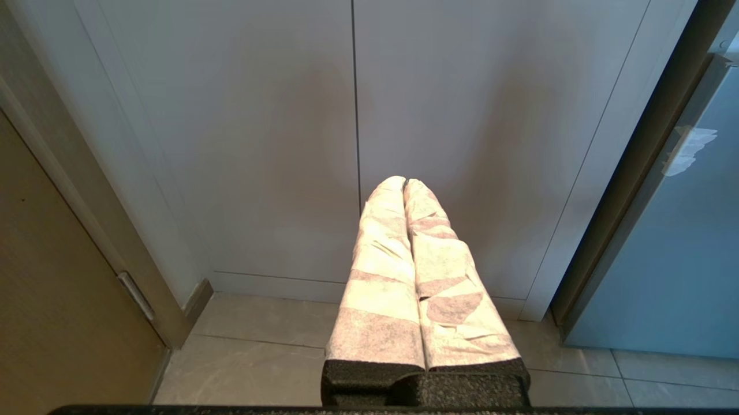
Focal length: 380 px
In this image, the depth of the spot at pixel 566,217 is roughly 0.865 meters.
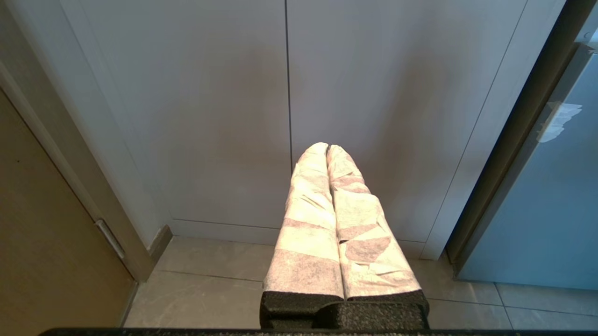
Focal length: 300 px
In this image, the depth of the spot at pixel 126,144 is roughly 0.923 meters.
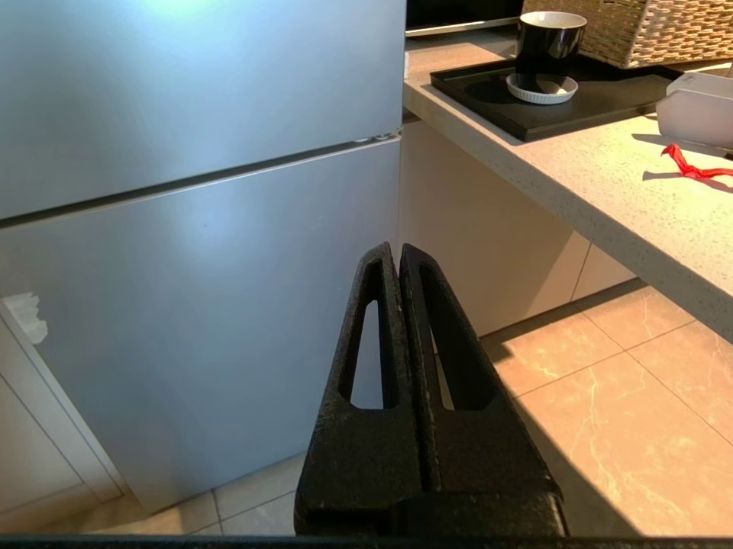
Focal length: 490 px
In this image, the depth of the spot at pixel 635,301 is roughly 1.584 meters.
